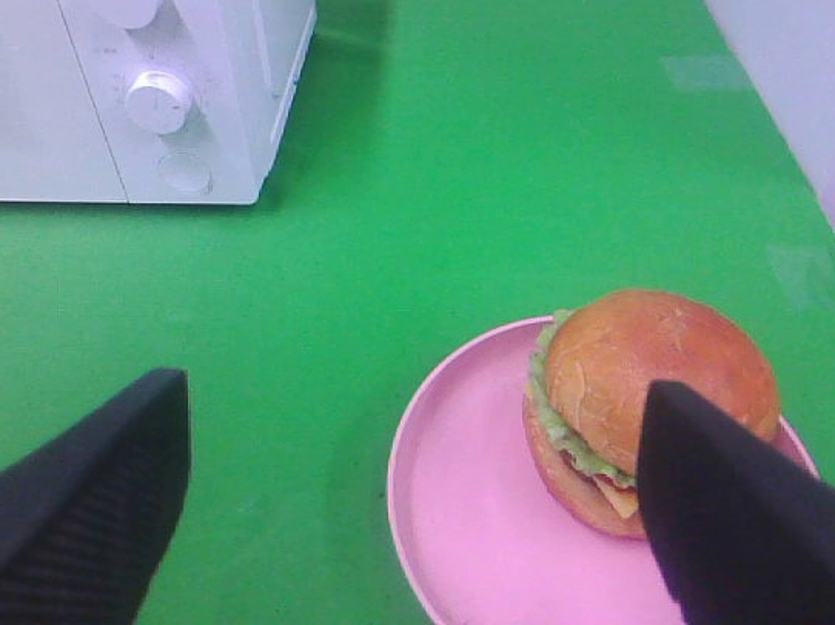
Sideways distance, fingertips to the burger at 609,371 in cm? It's 8.6 cm to the right.
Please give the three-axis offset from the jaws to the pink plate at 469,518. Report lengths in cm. Go 2.7 cm to the right, 20.2 cm down and 20.9 cm forward.
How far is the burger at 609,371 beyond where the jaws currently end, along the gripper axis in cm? About 19.4 cm.
